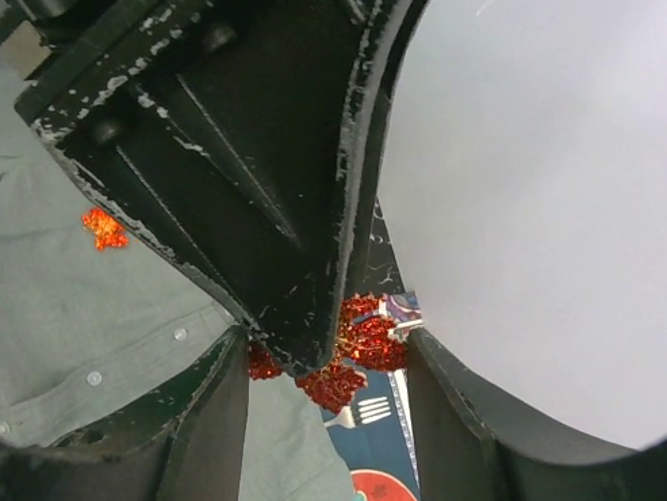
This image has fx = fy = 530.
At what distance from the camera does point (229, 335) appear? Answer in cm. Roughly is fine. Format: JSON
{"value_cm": 14}
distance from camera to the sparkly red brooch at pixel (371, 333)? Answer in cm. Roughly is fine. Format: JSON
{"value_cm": 14}
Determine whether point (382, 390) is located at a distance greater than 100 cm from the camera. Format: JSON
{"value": false}
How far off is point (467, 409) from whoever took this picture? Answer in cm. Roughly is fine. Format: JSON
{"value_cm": 9}
